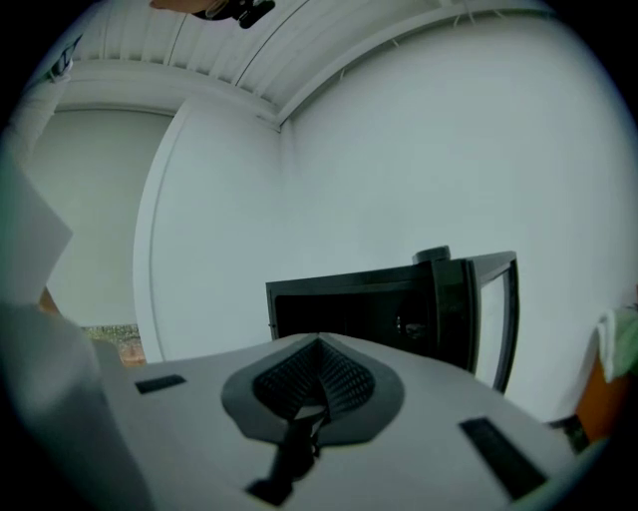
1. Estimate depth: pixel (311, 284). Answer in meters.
0.28 metres
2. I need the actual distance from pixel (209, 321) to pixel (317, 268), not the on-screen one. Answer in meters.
0.72 metres
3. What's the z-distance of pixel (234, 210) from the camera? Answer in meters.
0.90 metres
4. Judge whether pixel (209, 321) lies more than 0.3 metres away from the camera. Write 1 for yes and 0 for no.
1
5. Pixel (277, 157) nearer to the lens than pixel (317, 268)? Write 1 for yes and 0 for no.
0
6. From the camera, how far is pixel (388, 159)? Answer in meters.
0.70 metres
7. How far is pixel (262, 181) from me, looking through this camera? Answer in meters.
1.09 metres
